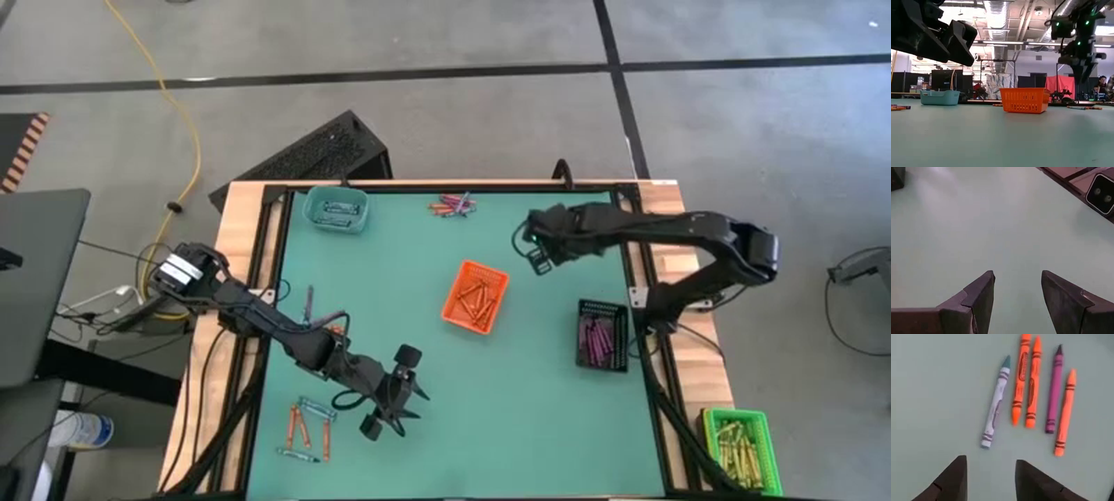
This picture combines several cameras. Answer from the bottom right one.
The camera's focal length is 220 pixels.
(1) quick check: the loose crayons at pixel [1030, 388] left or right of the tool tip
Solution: right
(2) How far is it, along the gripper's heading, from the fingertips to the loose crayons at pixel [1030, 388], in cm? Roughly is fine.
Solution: 12
